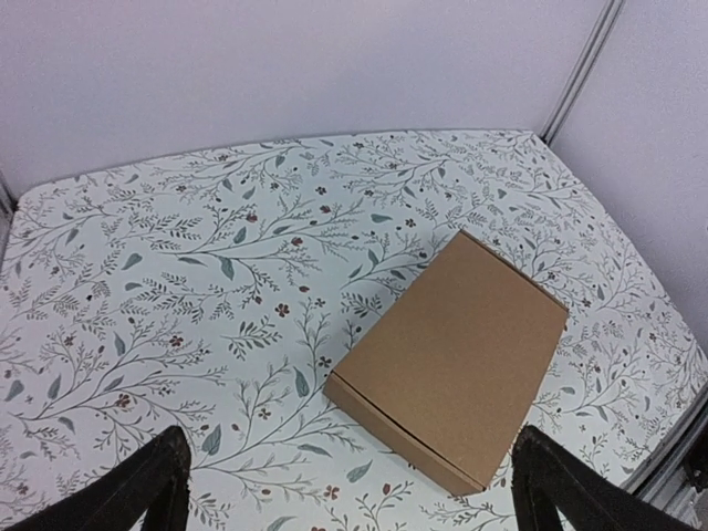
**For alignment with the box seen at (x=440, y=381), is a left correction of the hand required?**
No.

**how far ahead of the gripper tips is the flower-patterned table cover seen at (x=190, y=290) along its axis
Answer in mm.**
308 mm.

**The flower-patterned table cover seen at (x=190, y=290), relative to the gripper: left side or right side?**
Left.

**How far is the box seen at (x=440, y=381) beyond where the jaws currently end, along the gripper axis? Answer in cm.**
20.0 cm.

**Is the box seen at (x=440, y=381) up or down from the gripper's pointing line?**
Down.

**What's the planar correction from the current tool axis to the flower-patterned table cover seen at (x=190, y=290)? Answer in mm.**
Left: 193 mm, down: 125 mm.

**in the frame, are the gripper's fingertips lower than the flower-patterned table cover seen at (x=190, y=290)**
Yes.

